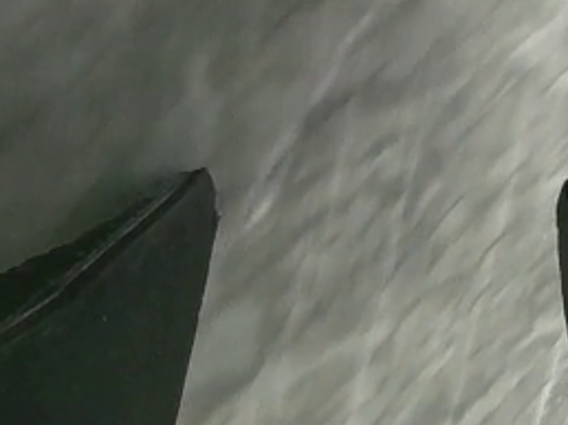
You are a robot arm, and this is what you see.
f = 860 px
Q: In this image, which is closer: the point at (69,47) or the point at (342,329)?
A: point at (69,47)
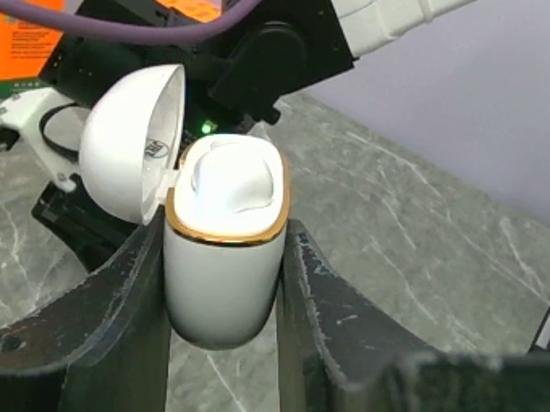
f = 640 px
Q: In this image, which is closer: the point at (492,322) or the point at (317,41)?
A: point at (317,41)
